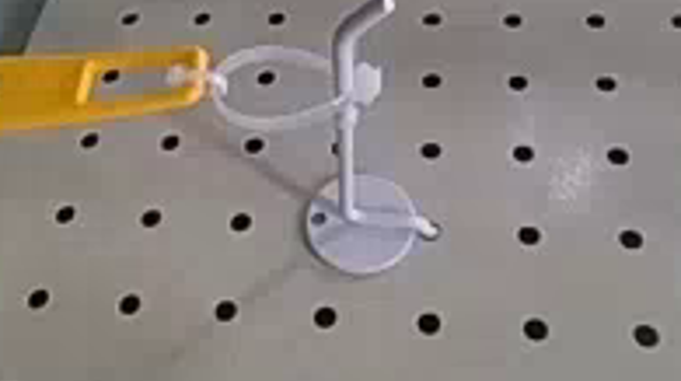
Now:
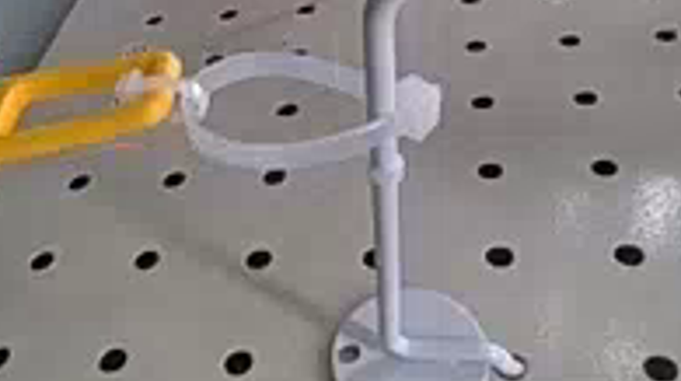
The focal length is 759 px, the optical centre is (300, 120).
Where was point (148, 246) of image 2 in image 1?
[171, 131]
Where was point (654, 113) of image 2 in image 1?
[564, 37]
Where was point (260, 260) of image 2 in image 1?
[255, 146]
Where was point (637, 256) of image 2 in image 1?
[528, 155]
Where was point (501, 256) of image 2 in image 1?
[431, 150]
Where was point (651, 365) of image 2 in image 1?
[523, 232]
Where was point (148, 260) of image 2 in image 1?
[171, 143]
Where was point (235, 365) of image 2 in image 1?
[238, 223]
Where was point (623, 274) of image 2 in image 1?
[516, 168]
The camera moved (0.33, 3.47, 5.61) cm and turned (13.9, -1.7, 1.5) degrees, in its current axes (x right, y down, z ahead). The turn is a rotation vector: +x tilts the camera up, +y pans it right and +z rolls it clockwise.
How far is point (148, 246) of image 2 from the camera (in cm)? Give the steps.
Same point in image 1: (171, 131)
Lens distortion: small
Without the rotation = (171, 131) rotated by (-13.9, 1.7, -1.5) degrees = (193, 322)
Disparity in y = 322 - 246 = 76 px
Pixels from centre = 322 - 120 = 202 px
Depth = (focal length * move down - pixels from centre * move ahead) / disparity = (759 * 3.47 - 202 * 5.61) / 76 = (2633.73 - 1133.22) / 76 = 1500.51 / 76 = 19.7 cm
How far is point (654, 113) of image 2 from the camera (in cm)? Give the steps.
Same point in image 1: (564, 37)
Lens distortion: small
Without the rotation = (564, 37) rotated by (-13.9, 1.7, -1.5) degrees = (590, 215)
Disparity in y = 215 - 113 = 102 px
Pixels from centre = 215 - 120 = 95 px
Depth = (focal length * move down - pixels from centre * move ahead) / disparity = (759 * 3.47 - 95 * 5.61) / 102 = (2633.73 - 532.95) / 102 = 2100.78 / 102 = 20.6 cm
